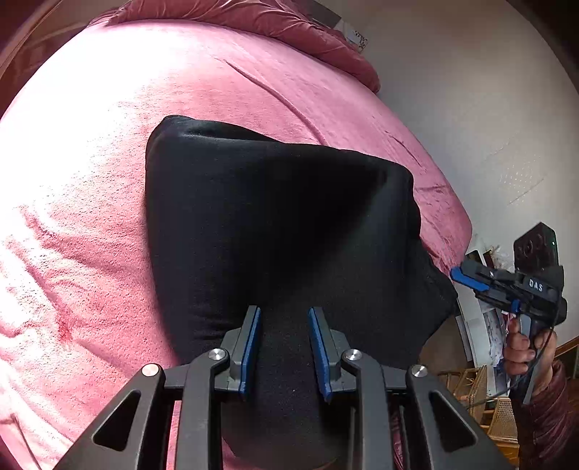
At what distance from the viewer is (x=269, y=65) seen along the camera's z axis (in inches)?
17.27

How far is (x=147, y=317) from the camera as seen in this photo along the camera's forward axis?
122 mm

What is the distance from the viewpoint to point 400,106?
1.431 metres

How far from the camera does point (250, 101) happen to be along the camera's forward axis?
0.297 meters

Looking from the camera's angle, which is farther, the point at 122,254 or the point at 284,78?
the point at 284,78

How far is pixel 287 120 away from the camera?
0.318 metres

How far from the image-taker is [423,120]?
1.316 meters

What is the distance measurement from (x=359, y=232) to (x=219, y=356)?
14.2 cm

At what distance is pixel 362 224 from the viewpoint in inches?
6.93

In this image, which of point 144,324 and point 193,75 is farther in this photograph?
point 193,75

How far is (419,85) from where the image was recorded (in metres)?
1.214

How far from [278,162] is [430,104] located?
1925 millimetres

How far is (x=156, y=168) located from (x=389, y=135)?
782 millimetres

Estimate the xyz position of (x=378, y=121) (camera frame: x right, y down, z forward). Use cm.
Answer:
(34.7, -48.5, 68.1)

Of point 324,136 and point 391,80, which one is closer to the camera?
point 324,136

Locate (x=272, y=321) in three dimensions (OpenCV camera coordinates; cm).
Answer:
(-0.8, 4.3, 13.2)

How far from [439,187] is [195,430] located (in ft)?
3.448
